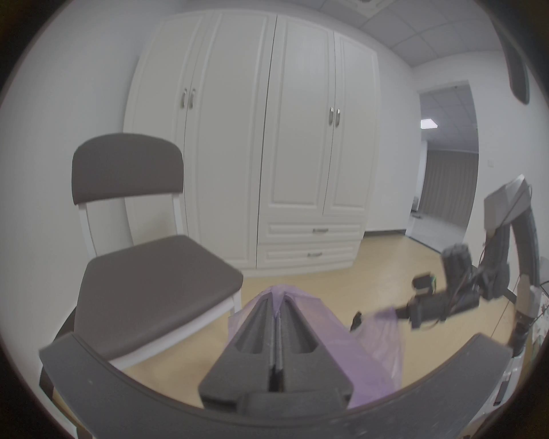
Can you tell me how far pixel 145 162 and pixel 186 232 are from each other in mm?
480

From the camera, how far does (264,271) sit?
3.151ft

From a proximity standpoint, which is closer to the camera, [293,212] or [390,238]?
[293,212]

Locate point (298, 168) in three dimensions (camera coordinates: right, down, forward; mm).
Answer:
(137, -285, 780)

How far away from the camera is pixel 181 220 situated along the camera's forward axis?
523 mm

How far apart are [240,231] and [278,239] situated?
23.0 cm

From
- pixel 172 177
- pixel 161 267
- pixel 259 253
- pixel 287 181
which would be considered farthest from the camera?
pixel 259 253

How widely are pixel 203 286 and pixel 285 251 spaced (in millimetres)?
690

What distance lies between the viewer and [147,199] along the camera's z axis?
0.653 m

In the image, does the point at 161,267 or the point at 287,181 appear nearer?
the point at 161,267

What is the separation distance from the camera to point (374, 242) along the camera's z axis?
1625 mm

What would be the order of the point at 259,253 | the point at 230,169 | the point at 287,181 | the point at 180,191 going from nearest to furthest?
1. the point at 180,191
2. the point at 230,169
3. the point at 287,181
4. the point at 259,253

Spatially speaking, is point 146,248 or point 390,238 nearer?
point 146,248

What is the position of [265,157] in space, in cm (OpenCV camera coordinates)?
(-4.5, -32.0, 72.7)

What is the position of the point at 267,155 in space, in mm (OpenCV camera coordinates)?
(-32, -332, 726)

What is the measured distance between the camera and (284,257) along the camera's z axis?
948 millimetres

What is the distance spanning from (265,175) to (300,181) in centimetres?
20.2

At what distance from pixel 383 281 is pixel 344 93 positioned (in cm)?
133.3

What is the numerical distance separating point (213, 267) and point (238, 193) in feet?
1.591

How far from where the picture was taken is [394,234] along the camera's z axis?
6.372 feet

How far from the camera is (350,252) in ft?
3.459

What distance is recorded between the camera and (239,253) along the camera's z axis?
2.858 feet

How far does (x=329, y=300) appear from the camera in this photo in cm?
78.0
